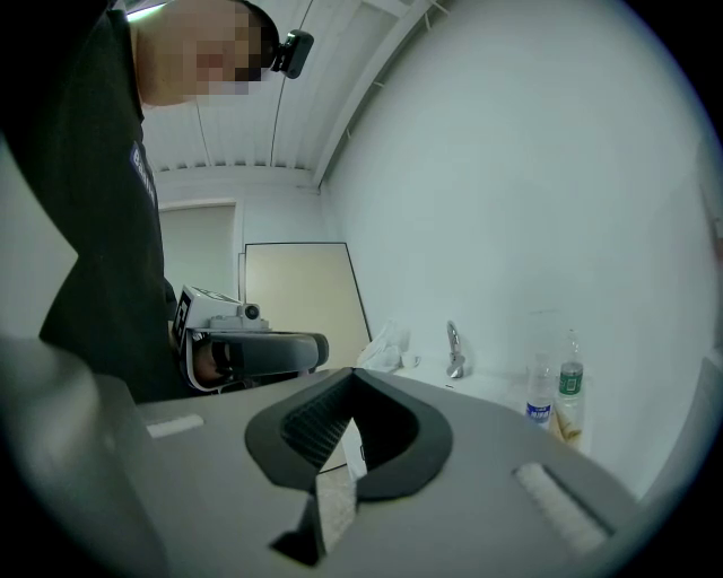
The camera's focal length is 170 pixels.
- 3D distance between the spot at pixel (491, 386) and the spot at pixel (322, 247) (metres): 1.56
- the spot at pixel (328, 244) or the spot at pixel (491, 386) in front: spot at pixel (491, 386)
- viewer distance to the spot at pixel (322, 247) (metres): 1.57
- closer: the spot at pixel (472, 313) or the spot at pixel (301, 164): spot at pixel (472, 313)
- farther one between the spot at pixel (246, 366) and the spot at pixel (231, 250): spot at pixel (231, 250)
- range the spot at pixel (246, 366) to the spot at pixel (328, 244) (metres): 1.58
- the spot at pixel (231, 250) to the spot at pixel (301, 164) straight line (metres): 1.36
